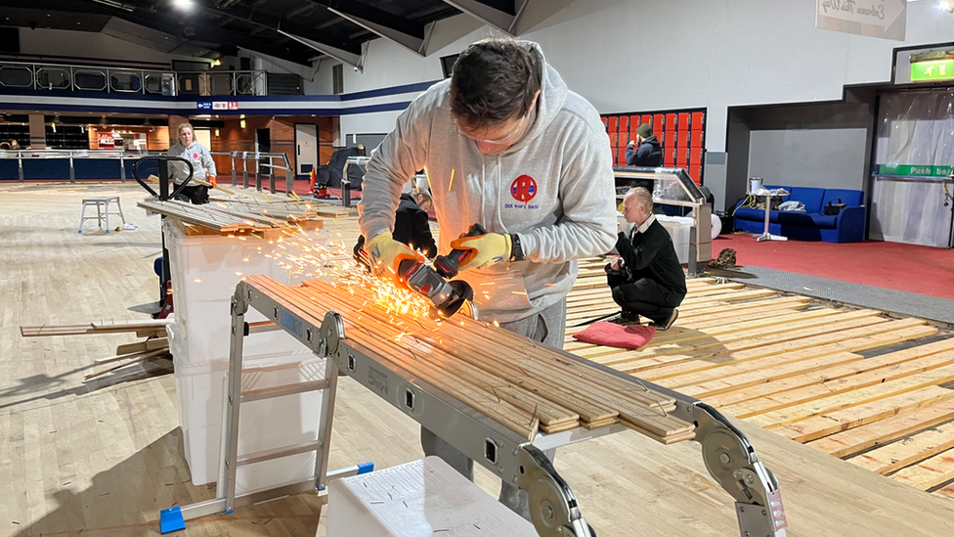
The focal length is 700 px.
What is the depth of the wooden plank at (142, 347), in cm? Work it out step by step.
Edge pixels: (116, 349), (168, 342)
Real size ~ 31.5 cm
Size in the image = sqrt((168 - 116)**2 + (349 - 342)**2) = 52 px
Depth = focal length * real size / size in the image = 700 * 31.5 / 52 = 424.0 cm
